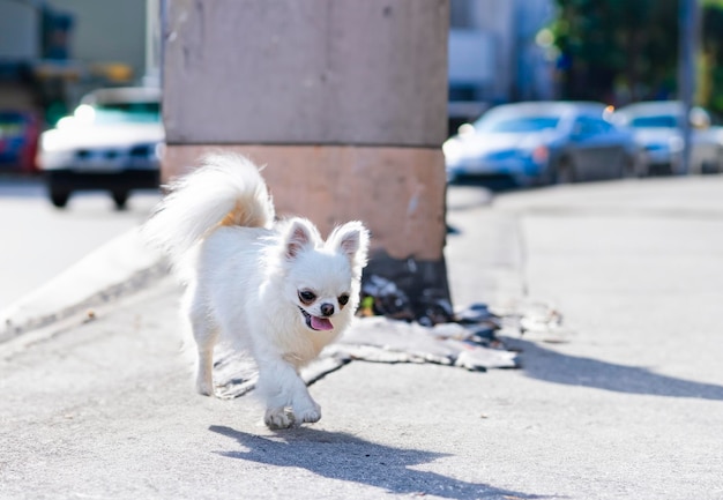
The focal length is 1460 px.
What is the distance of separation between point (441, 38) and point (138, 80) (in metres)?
38.8

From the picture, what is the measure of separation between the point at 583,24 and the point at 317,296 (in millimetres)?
48481

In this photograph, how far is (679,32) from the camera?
53156 millimetres

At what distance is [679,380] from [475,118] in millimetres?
31031

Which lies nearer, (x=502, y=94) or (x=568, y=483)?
(x=568, y=483)

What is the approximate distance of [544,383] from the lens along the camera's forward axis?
7.25m

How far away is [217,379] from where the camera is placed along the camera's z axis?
7031 mm

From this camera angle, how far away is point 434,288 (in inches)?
352

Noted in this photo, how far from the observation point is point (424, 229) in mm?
8977

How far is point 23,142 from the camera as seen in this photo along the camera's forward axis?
34.8m

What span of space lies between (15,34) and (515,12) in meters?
21.0

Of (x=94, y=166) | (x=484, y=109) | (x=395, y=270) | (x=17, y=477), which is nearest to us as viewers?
(x=17, y=477)

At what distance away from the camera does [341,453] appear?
549 centimetres

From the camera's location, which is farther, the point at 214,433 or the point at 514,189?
the point at 514,189

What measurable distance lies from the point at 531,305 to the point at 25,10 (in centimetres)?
3663

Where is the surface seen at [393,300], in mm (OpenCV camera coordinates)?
(192, 307, 8852)

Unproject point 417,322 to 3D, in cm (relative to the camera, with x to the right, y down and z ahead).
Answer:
(33, 43, 867)

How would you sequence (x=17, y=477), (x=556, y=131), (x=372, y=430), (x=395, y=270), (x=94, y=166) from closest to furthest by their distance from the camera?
(x=17, y=477) < (x=372, y=430) < (x=395, y=270) < (x=94, y=166) < (x=556, y=131)

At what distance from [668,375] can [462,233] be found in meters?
7.09

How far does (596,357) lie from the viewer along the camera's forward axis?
8094 millimetres

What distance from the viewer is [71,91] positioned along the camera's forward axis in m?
44.6

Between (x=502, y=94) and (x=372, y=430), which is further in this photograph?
(x=502, y=94)

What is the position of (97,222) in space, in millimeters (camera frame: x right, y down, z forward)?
(-3221, -338, 17875)
